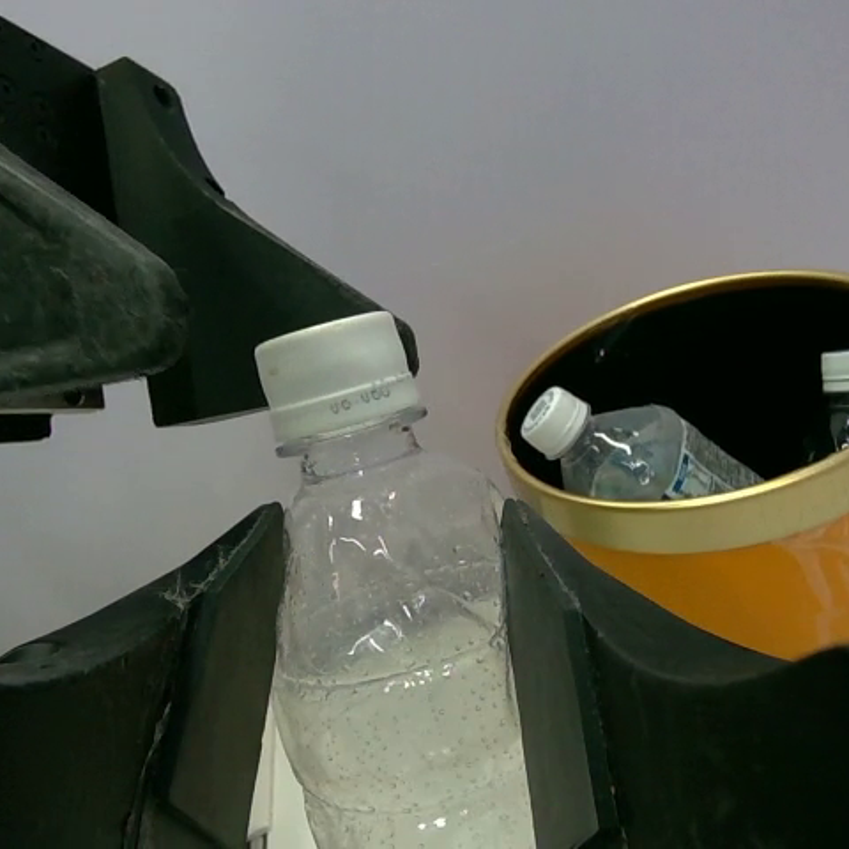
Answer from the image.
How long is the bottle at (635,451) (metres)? 0.113 m
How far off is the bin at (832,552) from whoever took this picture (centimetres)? 28.4 cm
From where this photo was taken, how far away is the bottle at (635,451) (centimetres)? 31.4 cm
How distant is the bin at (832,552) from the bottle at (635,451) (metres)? 0.088 m
